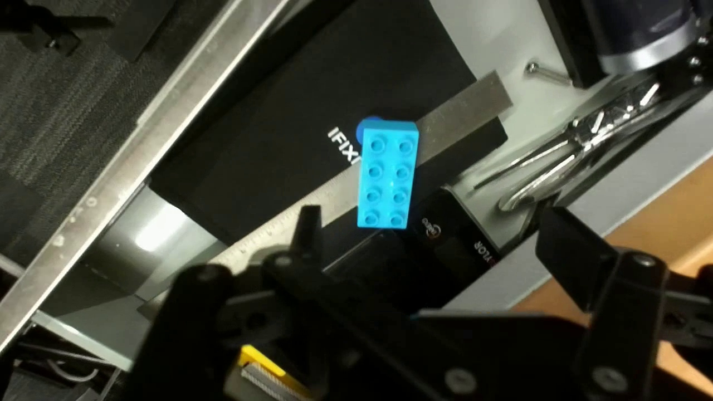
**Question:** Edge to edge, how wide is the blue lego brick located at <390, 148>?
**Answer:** About 1.2 inches.

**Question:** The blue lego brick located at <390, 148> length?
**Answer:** About 2.5 inches.

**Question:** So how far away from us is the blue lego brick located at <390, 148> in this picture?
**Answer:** About 8.9 inches.

